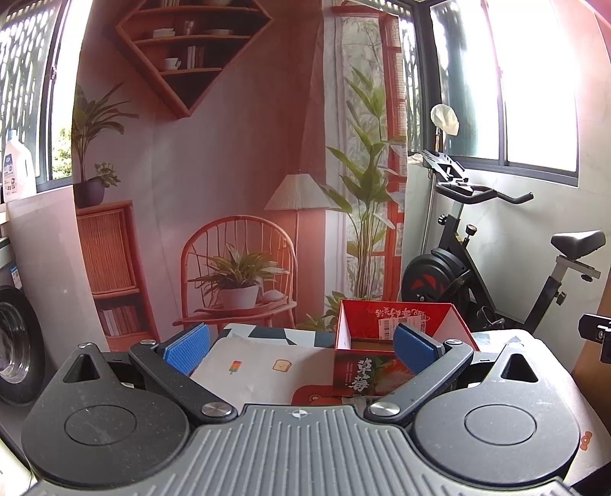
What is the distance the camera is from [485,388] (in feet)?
0.20

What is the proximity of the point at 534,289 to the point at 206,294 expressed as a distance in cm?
145.2

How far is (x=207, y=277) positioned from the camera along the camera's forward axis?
929 mm

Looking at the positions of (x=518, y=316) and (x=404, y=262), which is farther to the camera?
(x=404, y=262)

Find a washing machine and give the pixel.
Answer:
(15,343)

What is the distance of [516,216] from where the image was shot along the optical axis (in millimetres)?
1097

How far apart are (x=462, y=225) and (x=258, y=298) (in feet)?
3.32

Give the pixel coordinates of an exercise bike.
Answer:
(456, 243)

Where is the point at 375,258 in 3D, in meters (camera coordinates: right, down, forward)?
(0.317, 0.002, 1.165)

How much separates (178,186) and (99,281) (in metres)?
0.42

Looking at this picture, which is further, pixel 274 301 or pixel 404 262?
pixel 404 262

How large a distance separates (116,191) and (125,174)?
0.06m

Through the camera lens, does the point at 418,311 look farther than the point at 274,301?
No

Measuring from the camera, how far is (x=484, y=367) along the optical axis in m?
0.08

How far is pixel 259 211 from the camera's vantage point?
3.061 feet

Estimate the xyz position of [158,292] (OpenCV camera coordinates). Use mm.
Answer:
(-476, 116, 873)

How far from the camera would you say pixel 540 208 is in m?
0.96

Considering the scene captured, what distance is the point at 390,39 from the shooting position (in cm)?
90.7

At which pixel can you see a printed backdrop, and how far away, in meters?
[229, 172], 0.856 meters

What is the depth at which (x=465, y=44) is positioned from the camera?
1224 millimetres
